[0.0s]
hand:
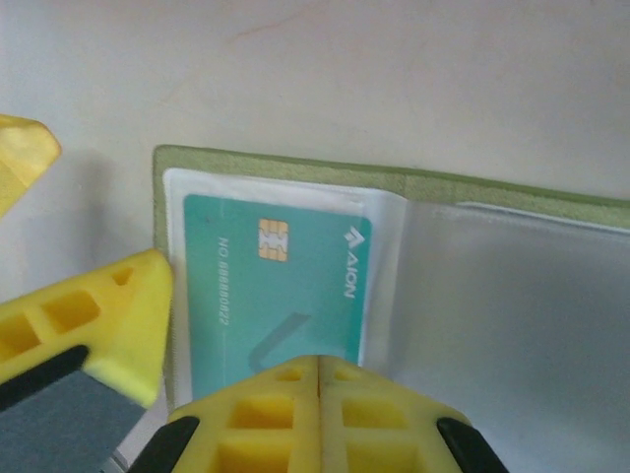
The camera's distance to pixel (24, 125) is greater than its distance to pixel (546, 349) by 0.05 metres.
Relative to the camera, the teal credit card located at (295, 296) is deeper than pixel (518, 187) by 0.02 metres.
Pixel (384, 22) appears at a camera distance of 0.09 metres.
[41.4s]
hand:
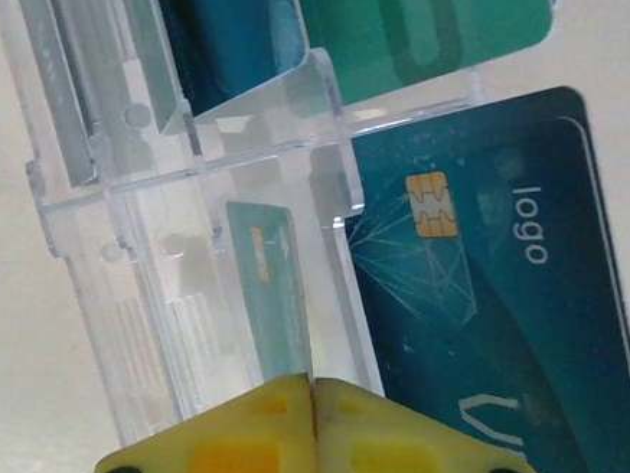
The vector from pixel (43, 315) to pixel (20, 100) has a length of 0.07 metres.
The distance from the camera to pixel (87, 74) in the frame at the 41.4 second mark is 0.16 metres.
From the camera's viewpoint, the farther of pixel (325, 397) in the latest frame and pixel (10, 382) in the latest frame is pixel (10, 382) in the latest frame.
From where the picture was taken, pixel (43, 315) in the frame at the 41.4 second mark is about 0.18 metres away.
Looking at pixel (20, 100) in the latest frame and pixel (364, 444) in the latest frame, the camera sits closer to pixel (364, 444) in the latest frame.
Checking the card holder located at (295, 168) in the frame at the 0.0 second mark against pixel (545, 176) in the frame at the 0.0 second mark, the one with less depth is pixel (545, 176) in the frame at the 0.0 second mark.
